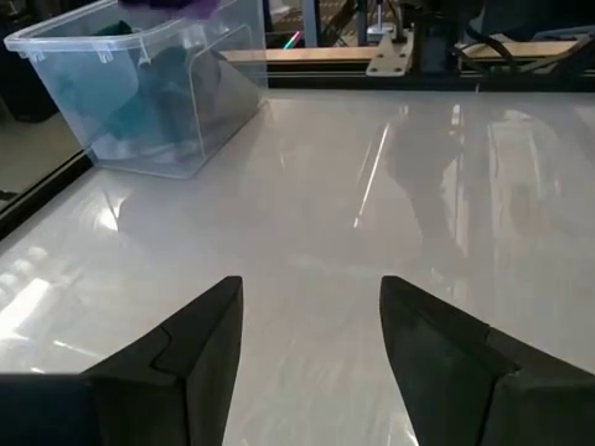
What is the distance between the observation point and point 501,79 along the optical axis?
48.1cm

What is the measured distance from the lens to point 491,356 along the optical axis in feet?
0.22

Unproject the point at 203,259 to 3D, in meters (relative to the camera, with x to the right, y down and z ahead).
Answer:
(-0.076, 0.030, 0.321)

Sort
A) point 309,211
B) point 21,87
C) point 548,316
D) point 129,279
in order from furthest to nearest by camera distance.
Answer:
point 21,87, point 309,211, point 129,279, point 548,316

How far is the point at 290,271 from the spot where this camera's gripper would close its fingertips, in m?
0.19

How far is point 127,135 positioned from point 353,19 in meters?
2.22

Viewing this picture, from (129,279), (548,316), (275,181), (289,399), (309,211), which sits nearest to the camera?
(289,399)

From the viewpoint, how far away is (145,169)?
1.404ft

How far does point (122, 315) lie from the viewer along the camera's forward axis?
28.4cm

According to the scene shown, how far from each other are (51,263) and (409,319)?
13.63 inches

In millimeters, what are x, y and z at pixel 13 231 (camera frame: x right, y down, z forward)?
(-282, 8, 382)

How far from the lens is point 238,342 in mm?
95

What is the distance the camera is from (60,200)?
0.42m

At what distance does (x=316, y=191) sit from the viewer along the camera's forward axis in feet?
1.23

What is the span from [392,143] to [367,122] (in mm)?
55

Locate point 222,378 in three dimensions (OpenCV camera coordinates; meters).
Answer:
(-0.015, 0.031, 0.080)

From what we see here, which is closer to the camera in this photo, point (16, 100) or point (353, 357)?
point (353, 357)

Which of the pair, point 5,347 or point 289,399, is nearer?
point 289,399

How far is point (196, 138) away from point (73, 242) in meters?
0.16

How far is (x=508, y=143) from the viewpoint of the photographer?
1.313 ft

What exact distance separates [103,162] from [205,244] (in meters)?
0.21

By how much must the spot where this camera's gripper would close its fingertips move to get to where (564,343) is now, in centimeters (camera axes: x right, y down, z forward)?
(14.7, 4.9, 12.3)

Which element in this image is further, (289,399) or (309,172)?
(309,172)

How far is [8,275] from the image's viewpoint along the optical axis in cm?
33.1

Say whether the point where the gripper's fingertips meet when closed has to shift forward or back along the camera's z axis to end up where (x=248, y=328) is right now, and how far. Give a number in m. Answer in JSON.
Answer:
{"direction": "forward", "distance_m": 0.155}

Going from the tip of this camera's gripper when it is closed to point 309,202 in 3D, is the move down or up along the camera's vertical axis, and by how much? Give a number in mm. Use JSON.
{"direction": "up", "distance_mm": 38}

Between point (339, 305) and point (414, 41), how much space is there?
0.38 metres
